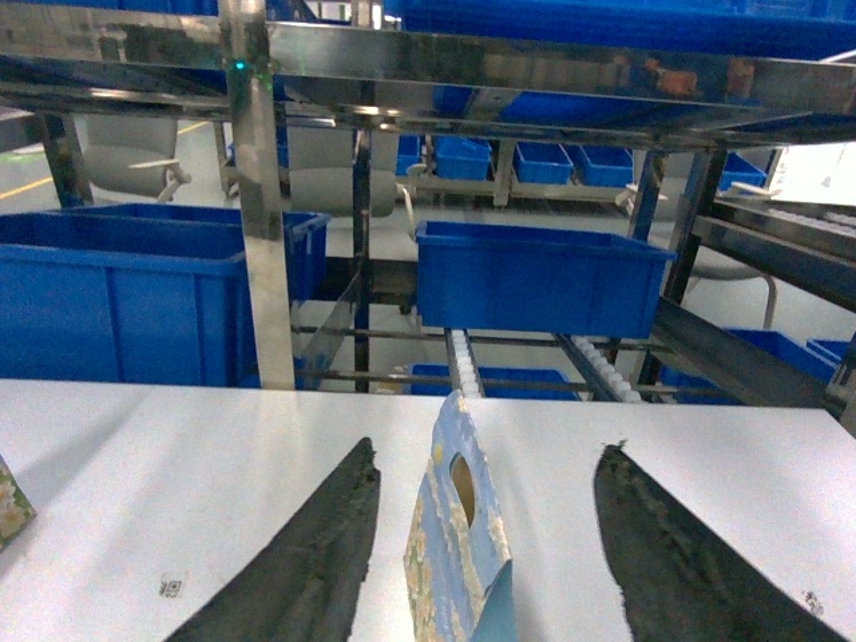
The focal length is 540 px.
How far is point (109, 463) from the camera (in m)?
0.472
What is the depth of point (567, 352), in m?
1.012
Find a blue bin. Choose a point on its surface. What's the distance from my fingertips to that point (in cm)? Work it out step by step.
Where the fingertips would meet: at (489, 453), depth ≈ 10.1 cm
Blue bin: at (488, 277), depth ≈ 97.3 cm
Forward = object depth − fingertip depth = 97.3 − 10.1 = 87.2 cm
Right of the fingertips ≈ 7.7 cm
Down from the fingertips ≈ -12.2 cm
Distance = √(forward² + right² + down²) = √(87.2² + 7.7² + (-12.2)²) = 88.4 cm
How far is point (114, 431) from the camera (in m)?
0.509
